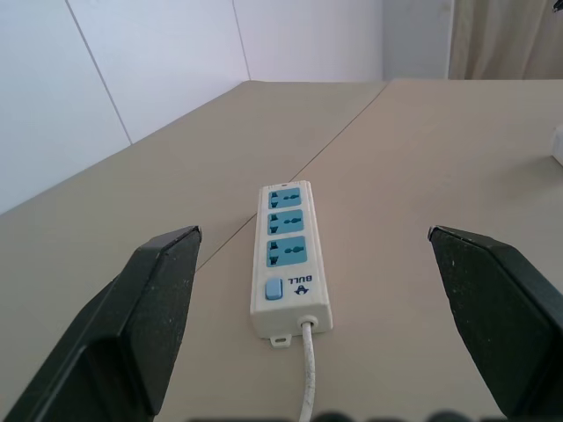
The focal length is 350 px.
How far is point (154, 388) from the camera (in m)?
0.069
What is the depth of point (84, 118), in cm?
57.9
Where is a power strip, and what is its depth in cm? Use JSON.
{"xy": [290, 294], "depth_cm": 24.2}
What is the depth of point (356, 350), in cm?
24.3
